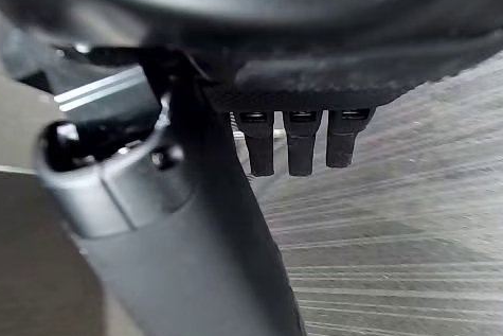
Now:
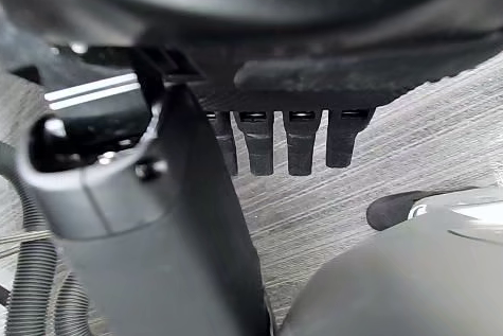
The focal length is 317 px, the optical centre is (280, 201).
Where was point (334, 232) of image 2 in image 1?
out of view
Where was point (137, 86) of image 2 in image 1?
moved
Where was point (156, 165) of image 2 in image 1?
moved
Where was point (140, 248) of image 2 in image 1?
moved
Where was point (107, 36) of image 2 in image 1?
on the gripper
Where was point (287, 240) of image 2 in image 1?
[451, 191]
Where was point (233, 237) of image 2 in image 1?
on the gripper
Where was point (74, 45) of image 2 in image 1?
on the gripper
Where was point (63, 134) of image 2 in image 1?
on the gripper
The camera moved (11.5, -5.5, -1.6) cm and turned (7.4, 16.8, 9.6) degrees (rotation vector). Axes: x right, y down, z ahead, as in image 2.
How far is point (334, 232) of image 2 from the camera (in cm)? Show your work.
Match in image 1: out of view, so can't triangulate
Depth by eye ≈ 61.2 cm
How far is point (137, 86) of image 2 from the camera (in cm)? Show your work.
Match in image 1: it moved, so can't triangulate
Depth by eye ≈ 5.1 cm
